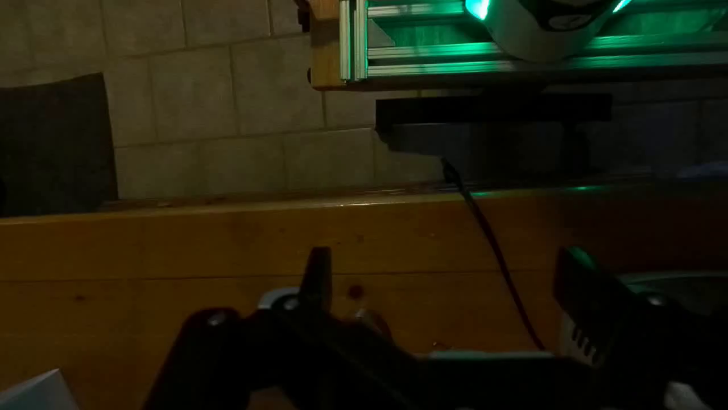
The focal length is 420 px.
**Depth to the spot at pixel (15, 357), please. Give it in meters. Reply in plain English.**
The spot at pixel (15, 357) sits 0.60 m from the camera.

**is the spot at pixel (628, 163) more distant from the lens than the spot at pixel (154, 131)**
No

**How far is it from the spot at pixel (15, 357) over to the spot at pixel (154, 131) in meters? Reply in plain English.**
The direct distance between the spot at pixel (15, 357) and the spot at pixel (154, 131) works out to 1.00 m.

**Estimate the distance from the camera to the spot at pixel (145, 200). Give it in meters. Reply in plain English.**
The range from the camera to the spot at pixel (145, 200) is 1.48 m.

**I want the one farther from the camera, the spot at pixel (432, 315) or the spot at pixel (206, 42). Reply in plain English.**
Of the spot at pixel (432, 315) and the spot at pixel (206, 42), the one sitting further away is the spot at pixel (206, 42).

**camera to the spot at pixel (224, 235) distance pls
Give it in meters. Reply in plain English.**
The spot at pixel (224, 235) lies at roughly 0.51 m from the camera.

